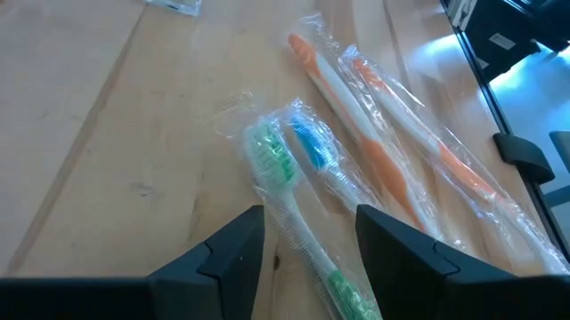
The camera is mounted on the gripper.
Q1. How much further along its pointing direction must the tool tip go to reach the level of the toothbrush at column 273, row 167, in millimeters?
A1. 17 mm

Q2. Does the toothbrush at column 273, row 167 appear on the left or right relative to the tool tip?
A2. left

